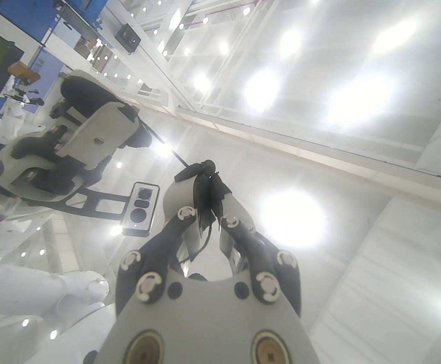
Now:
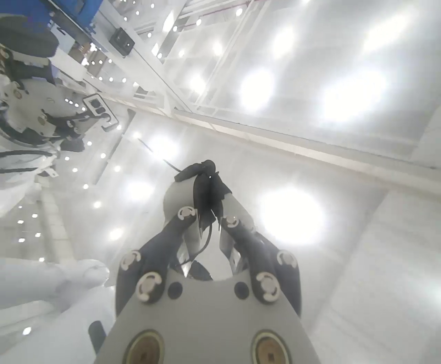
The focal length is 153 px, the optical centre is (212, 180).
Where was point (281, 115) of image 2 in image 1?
[286, 118]
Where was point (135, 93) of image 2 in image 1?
[140, 90]
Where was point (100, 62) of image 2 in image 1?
[106, 57]
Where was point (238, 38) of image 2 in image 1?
[245, 38]
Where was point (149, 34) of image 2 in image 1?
[155, 31]
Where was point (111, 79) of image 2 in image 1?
[115, 75]
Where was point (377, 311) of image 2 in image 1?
[376, 319]
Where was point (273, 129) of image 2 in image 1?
[277, 131]
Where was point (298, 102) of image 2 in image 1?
[303, 104]
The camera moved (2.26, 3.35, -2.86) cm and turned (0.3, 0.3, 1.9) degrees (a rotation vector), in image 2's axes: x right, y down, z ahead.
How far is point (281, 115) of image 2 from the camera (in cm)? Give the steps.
In image 1: (286, 118)
Lens distortion: small
Without the rotation = (286, 118) rotated by (-0.3, -0.3, -1.9) degrees = (283, 117)
Disparity in x = 283 - 281 = 2 px, too small to triangulate
Depth by eye ≈ 379.2 cm
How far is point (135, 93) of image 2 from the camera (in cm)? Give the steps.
In image 1: (140, 90)
Lens distortion: small
Without the rotation = (140, 90) rotated by (-0.3, -0.3, -1.9) degrees = (136, 93)
Disparity in x = 136 - 135 = 1 px, too small to triangulate
Depth by eye ≈ 593.6 cm
